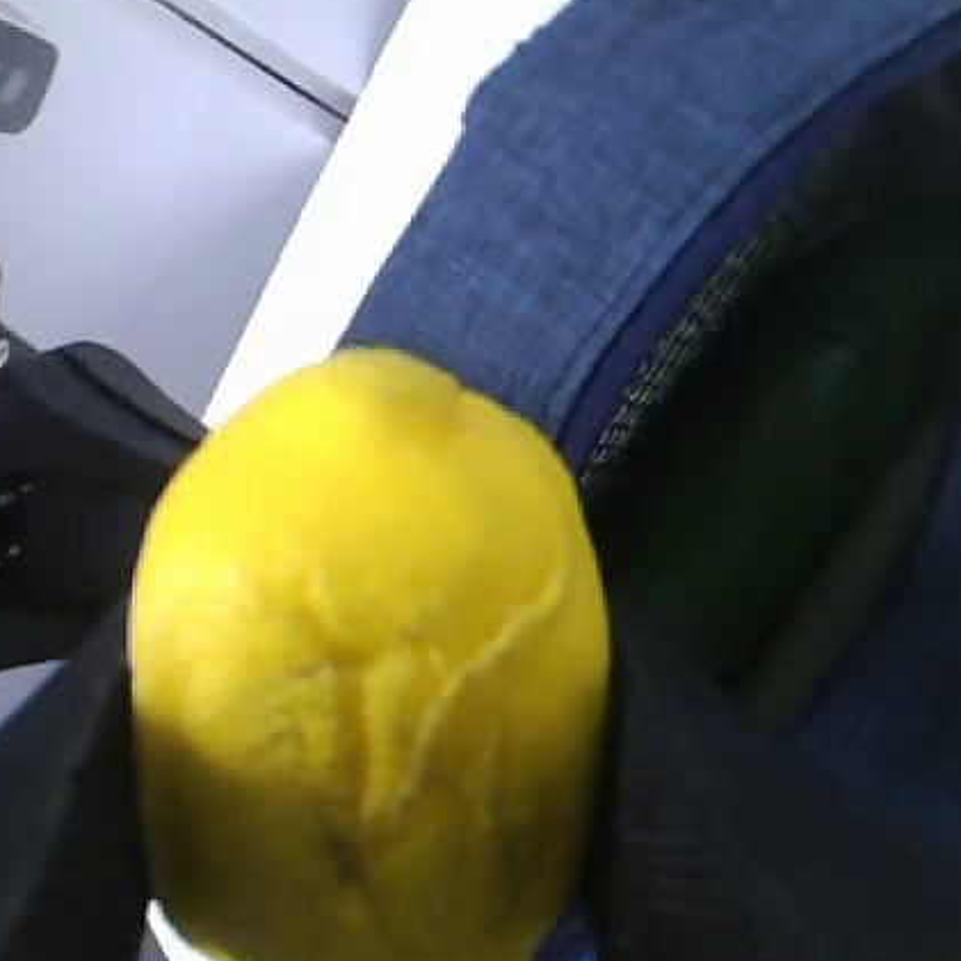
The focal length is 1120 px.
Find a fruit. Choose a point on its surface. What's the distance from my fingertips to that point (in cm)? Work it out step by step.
Where the fingertips would meet: pixel (368, 670), depth ≈ 12.1 cm
Fruit: pixel (370, 679), depth ≈ 8.9 cm
Ahead = object depth − fingertip depth = 8.9 − 12.1 = -3.2 cm
Right of the fingertips ≈ 0.0 cm
Down from the fingertips ≈ -0.6 cm
Distance = √(ahead² + right² + down²) = √((-3.2)² + 0.0² + (-0.6)²) = 3.3 cm
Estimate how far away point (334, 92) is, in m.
0.662
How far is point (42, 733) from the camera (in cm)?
9.0
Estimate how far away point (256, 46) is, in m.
0.632
